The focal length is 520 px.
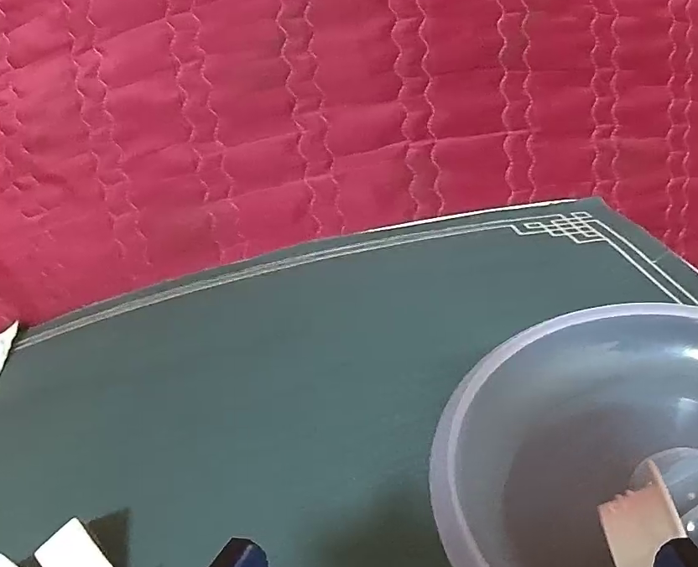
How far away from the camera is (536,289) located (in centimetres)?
35.4

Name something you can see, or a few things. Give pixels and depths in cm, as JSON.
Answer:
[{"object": "red quilted cover", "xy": [294, 18], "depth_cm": 43.1}, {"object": "green table", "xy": [335, 446], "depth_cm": 25.2}]

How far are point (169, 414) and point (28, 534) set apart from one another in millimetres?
119

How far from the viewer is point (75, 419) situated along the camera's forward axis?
327mm

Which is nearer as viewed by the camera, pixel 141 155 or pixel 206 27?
pixel 206 27

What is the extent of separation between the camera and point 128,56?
1.400 feet

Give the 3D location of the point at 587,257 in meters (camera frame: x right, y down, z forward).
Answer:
(0.189, -0.027, 0.386)

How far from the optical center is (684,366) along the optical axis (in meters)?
0.23

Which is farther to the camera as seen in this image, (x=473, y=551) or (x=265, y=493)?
(x=265, y=493)

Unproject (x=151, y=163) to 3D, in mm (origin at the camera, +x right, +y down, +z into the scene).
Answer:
(-193, -121, 469)

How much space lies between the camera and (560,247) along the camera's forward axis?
408mm

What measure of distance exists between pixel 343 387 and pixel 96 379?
0.696 ft

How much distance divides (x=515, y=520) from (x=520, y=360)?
8.0 cm

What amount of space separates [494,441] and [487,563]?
0.07 m

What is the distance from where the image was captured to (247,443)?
0.27m

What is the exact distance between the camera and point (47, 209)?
46.6 centimetres

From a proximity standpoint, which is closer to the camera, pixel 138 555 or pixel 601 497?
pixel 601 497

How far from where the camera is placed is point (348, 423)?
0.873 feet
